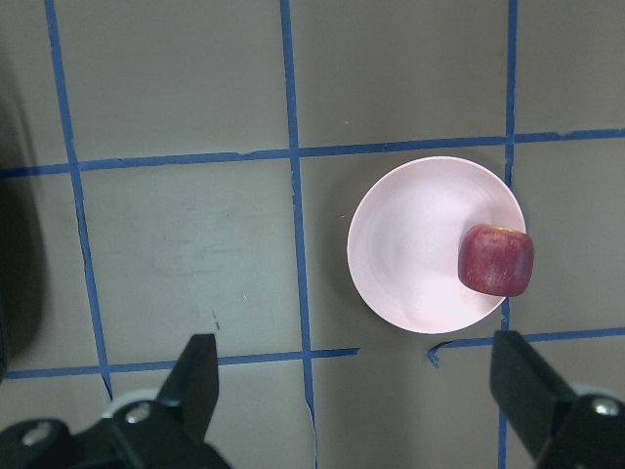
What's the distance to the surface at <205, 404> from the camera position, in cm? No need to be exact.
13 cm
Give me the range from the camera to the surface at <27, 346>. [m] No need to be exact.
0.52 m
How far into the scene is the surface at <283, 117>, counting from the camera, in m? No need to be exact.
0.49 m
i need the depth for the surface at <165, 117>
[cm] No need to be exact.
48 cm
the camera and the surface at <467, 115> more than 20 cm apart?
Yes
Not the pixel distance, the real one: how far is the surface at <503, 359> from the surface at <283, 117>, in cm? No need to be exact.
40 cm
